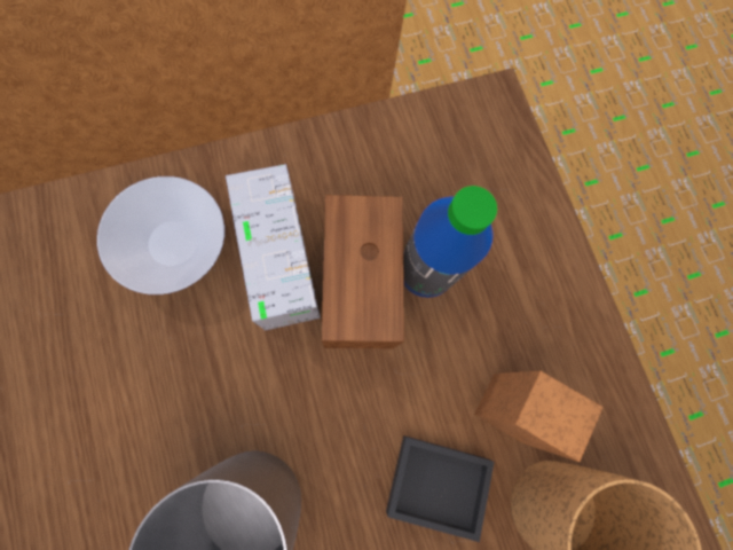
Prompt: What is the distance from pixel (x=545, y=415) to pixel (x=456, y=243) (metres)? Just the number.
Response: 0.14

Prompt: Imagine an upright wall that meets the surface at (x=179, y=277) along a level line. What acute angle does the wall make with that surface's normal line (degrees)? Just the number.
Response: 42

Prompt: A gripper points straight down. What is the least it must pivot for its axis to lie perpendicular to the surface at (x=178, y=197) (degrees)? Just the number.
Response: 42

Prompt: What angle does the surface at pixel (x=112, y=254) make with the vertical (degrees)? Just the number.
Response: 47

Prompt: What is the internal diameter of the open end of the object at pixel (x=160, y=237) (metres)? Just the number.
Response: 0.11

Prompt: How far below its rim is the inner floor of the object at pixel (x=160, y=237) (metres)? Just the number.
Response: 0.03

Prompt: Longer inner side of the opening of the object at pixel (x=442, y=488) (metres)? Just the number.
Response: 0.07

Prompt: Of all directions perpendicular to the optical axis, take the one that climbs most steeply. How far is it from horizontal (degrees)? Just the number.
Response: 14

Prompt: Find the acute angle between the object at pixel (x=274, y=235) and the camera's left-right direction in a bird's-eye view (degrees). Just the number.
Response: 77

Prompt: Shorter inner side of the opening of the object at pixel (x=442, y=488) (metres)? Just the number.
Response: 0.06

